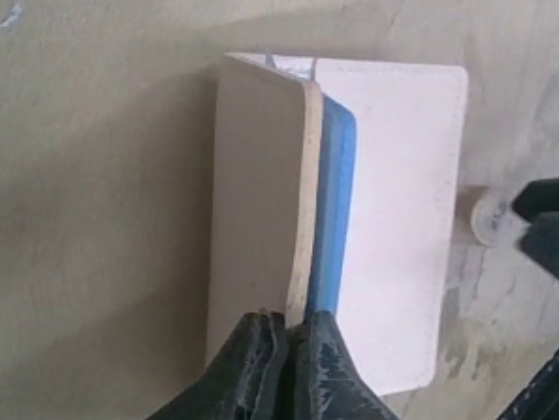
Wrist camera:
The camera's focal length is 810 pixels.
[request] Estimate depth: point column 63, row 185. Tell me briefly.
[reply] The camera is separated from point column 63, row 185 by 18.4 centimeters.
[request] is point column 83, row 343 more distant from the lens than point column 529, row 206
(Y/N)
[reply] N
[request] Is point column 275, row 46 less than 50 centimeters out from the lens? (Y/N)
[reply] Y
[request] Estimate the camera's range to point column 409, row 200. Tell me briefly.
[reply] Relative to the camera, point column 409, row 200 sits at a depth of 24.4 centimeters.
